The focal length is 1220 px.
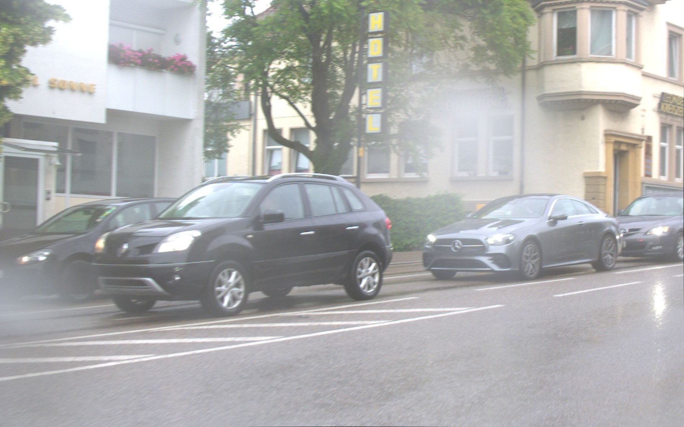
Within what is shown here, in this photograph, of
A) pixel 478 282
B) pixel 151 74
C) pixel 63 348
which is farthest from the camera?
pixel 151 74

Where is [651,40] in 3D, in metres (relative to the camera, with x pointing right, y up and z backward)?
(9.95, 5.36, -38.94)

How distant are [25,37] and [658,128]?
25.4m

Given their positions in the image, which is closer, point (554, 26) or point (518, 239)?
point (518, 239)

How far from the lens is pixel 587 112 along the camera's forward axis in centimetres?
3864

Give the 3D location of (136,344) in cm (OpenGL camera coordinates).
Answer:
(-184, -121, -1102)

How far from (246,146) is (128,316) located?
1352 inches

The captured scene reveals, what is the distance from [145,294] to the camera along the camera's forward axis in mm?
14300

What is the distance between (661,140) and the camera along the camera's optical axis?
40.9 metres

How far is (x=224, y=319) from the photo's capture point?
44.2ft

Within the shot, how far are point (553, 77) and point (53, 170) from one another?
56.6 ft

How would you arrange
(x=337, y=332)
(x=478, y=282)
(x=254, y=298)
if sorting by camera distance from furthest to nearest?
(x=478, y=282) > (x=254, y=298) > (x=337, y=332)

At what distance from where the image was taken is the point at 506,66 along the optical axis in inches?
1481

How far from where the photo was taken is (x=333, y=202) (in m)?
16.5

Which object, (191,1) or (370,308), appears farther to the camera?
(191,1)

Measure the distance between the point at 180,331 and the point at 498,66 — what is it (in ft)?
88.5

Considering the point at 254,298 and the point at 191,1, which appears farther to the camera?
the point at 191,1

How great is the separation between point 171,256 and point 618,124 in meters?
26.9

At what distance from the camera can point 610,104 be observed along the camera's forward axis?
38162mm

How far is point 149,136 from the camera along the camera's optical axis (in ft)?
113

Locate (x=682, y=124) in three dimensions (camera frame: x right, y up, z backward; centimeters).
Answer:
(1189, 293, -4237)

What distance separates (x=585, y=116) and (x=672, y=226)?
14.5 m

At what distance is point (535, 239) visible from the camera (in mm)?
19779
